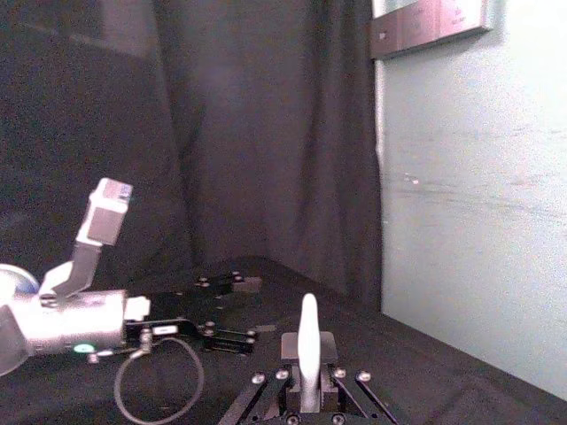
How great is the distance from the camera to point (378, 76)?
2.828 ft

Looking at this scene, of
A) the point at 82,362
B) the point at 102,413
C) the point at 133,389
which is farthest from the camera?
the point at 82,362

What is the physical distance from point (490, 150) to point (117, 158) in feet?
2.464

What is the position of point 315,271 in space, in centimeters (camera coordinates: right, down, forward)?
(9.0, 15.9, 95.4)

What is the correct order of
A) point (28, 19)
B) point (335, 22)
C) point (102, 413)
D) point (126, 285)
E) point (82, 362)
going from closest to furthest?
point (102, 413)
point (82, 362)
point (28, 19)
point (126, 285)
point (335, 22)

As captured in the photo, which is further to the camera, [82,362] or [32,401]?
[82,362]

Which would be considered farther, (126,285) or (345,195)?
(345,195)

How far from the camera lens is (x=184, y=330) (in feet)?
1.188

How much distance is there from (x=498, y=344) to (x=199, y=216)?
2.347ft

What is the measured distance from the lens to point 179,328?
1.178ft

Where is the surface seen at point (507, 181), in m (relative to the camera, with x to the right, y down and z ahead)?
(0.433, -0.062, 0.669)

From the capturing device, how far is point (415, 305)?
893 millimetres

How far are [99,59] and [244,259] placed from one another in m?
0.536

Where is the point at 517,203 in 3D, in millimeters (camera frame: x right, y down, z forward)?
(448, -19, 660)

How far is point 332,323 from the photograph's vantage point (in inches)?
22.12

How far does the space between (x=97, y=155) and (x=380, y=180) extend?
2.143ft

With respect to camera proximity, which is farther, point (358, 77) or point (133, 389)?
point (358, 77)

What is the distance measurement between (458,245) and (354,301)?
0.312m

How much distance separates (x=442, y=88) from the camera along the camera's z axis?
0.744 m

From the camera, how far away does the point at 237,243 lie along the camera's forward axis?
2.941 ft

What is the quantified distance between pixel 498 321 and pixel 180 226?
0.721m

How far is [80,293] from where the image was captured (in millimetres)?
340

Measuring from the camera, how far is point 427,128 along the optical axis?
789mm
